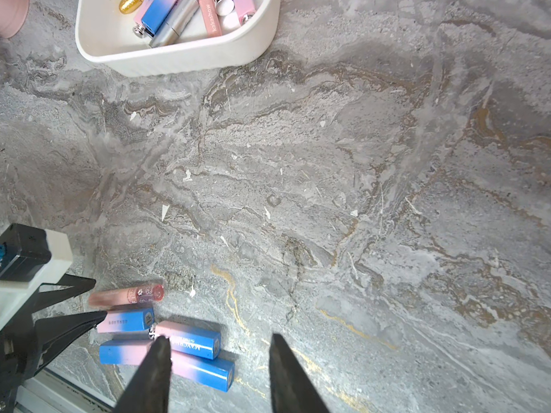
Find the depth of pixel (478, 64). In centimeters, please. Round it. 26
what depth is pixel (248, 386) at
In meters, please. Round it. 0.28
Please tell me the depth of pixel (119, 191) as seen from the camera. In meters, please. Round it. 0.33
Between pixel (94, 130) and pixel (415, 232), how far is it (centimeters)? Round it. 40
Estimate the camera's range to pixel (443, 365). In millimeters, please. 254
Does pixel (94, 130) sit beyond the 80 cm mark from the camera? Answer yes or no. no
